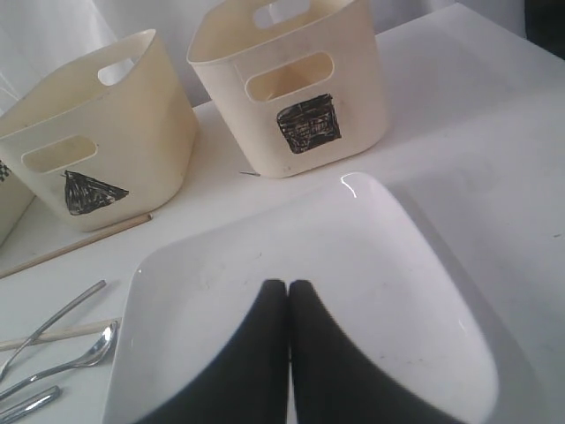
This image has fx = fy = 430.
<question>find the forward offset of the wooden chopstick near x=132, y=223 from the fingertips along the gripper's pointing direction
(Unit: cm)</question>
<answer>About 37.2 cm.</answer>
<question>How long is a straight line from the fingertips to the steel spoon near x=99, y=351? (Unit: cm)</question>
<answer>About 30.9 cm.</answer>
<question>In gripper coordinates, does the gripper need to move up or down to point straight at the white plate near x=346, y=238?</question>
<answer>Down.</answer>
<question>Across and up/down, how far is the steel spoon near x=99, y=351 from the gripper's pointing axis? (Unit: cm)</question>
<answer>15.2 cm left, then 17.9 cm down.</answer>
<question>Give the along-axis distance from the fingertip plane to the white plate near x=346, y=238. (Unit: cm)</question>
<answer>About 22.8 cm.</answer>
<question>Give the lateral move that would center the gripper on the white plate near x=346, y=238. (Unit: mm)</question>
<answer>56 mm right.</answer>
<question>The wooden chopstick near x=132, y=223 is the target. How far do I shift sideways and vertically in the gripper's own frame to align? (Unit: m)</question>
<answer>0.173 m left, then 0.138 m down.</answer>
